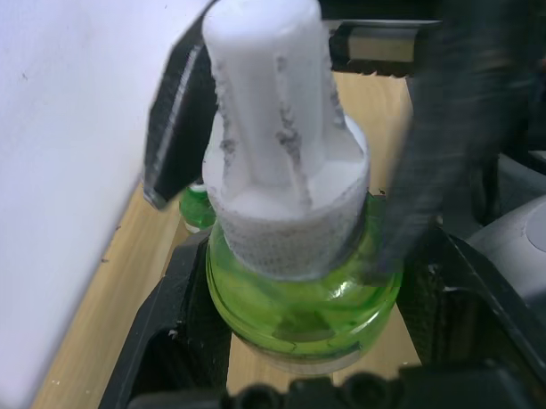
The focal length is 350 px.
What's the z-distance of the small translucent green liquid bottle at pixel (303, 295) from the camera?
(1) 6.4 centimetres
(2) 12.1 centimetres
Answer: (1)
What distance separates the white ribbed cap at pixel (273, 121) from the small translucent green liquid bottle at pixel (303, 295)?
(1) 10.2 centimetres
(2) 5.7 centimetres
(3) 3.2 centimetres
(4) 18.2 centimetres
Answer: (3)
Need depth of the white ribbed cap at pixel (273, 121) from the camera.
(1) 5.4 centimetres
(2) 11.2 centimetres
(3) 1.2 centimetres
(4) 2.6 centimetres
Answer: (1)
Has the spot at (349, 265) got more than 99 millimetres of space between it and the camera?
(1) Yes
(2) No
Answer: (2)
